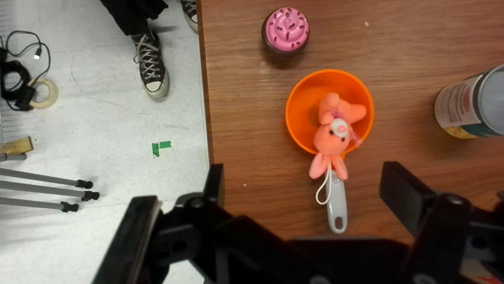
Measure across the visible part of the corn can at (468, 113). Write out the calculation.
Real size ≈ 6.1 cm
Edges: (468, 77), (468, 138)
Size in the image = 138 - 77 = 61 px
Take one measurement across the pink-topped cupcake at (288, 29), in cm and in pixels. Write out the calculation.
Real size ≈ 4.7 cm
Edges: (263, 37), (308, 24)
Size in the image = √((308 - 263)² + (37 - 24)²) = 47 px
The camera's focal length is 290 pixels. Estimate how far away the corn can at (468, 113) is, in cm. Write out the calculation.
Depth = focal length × real size / size in the image = 290 × 6.1 / 61 = 29.0 cm
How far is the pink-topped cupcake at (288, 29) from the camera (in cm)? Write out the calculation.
Depth = focal length × real size / size in the image = 290 × 4.7 / 47 = 29.0 cm
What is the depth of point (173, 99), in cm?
109.3
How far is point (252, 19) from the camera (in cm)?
33.2
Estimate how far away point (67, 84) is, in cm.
109.2
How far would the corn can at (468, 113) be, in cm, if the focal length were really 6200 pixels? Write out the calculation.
Depth = focal length × real size / size in the image = 6200 × 6.1 / 61 = 620.0 cm
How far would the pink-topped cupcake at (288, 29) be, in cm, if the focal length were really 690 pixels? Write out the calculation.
Depth = focal length × real size / size in the image = 690 × 4.7 / 47 = 69.0 cm
